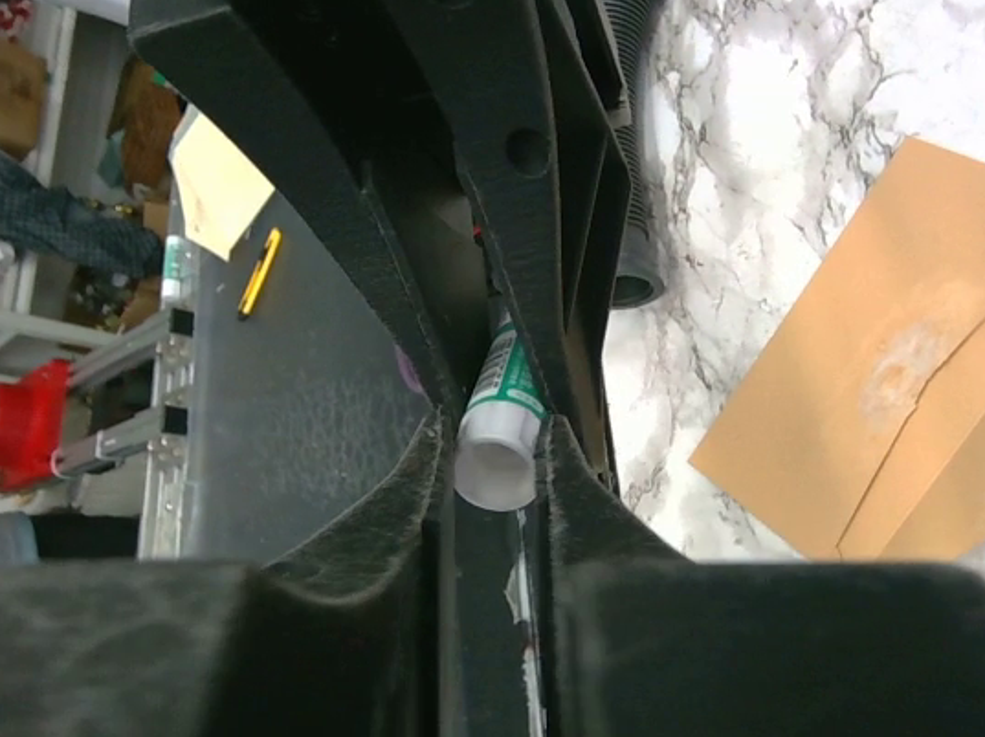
envelope position in the image:
<918, 385>
glue stick position in the image:
<501, 413>
